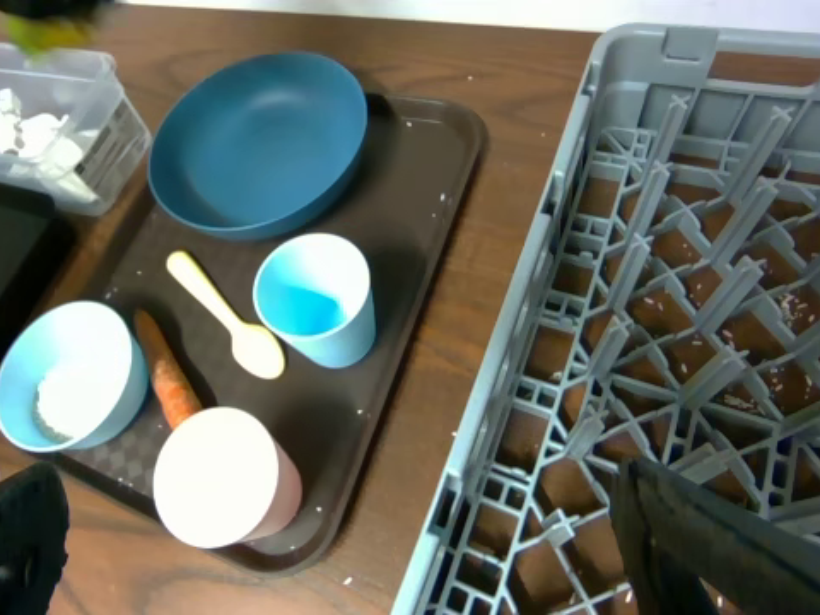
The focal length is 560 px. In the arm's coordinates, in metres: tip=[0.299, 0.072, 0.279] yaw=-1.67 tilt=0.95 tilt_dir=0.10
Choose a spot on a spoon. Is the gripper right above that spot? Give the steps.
Spoon: pixel (255, 347)
Spot straight below the gripper: (437, 572)
Offset right in the picture ≈ -0.134 m
Offset up in the picture ≈ 0.162 m
Picture right, in the arm's axes = (cos(yaw), sin(yaw)) = (cos(-1.67), sin(-1.67)) = (-0.099, -0.995)
Picture up, in the arm's axes = (-sin(yaw), cos(yaw)) = (0.995, -0.099)
Move = offset right × picture right + offset up × picture up = -0.134 × (-0.099, -0.995) + 0.162 × (0.995, -0.099) = (0.174, 0.117) m
New position = tip + move = (0.299, 0.072) + (0.174, 0.117) = (0.473, 0.189) m
Length of the move = √(0.174² + 0.117²) = 0.210 m
Lined up (within 0.02 m)? 0.210 ≥ 0.02, so no
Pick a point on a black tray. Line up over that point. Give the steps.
Black tray: pixel (320, 407)
Spot straight below the gripper: (437, 572)
Offset right in the picture ≈ -0.083 m
Offset up in the picture ≈ 0.112 m
Picture right, in the arm's axes = (cos(yaw), sin(yaw)) = (cos(-1.67), sin(-1.67)) = (-0.099, -0.995)
Picture up, in the arm's axes = (-sin(yaw), cos(yaw)) = (0.995, -0.099)
Move = offset right × picture right + offset up × picture up = -0.083 × (-0.099, -0.995) + 0.112 × (0.995, -0.099) = (0.120, 0.071) m
New position = tip + move = (0.299, 0.072) + (0.120, 0.071) = (0.419, 0.143) m
Length of the move = √(0.120² + 0.071²) = 0.139 m
Already lined up (within 0.02 m)? 0.139 ≥ 0.02, so no
